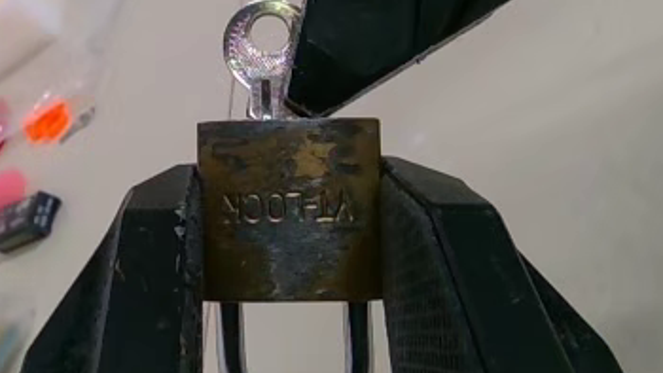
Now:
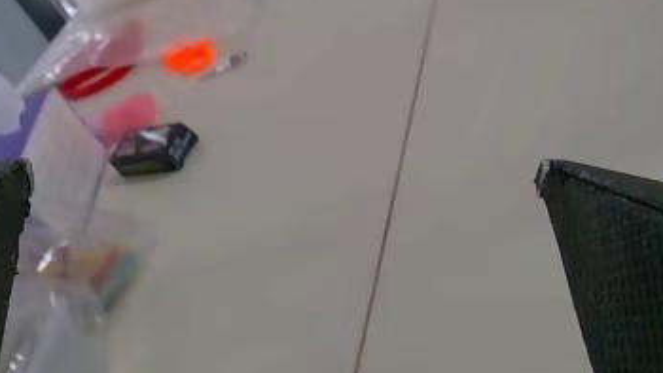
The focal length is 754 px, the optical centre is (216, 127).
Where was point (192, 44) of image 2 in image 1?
[50, 109]
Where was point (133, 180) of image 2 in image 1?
[12, 255]
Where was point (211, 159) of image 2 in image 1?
[73, 219]
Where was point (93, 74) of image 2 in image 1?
out of view
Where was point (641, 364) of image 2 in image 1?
on the gripper
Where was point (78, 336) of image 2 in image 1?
out of view
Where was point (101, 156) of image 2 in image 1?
out of view
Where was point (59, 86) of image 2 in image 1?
out of view
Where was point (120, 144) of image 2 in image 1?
out of view
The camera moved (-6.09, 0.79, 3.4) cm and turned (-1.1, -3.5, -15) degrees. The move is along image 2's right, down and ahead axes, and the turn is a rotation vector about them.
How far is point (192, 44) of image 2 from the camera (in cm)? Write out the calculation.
Match in image 1: (50, 109)
Lens distortion: small
With the camera's turn undone = (50, 109) rotated by (1.1, 3.5, 15) degrees = (109, 59)
Disparity in x = 109 - 192 = -83 px
Pixels from centre = 109 - 216 = -107 px
Depth = (focal length · move right - pixels from centre · move ahead) / disparity = (754 · (-6.09) - (-107) · 3.4) / (-83) = (-4591.86 - (-363.8)) / (-83) = -4228.06 / (-83) = 50.9 cm
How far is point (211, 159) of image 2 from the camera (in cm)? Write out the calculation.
Match in image 1: (73, 219)
Lens distortion: small
With the camera's turn undone = (73, 219) rotated by (1.1, 3.5, 15) degrees = (103, 170)
Disparity in x = 103 - 211 = -108 px
Pixels from centre = 103 - 216 = -113 px
Depth = (focal length · move right - pixels from centre · move ahead) / disparity = (754 · (-6.09) - (-113) · 3.4) / (-108) = (-4591.86 - (-384.2)) / (-108) = -4207.66 / (-108) = 39.0 cm
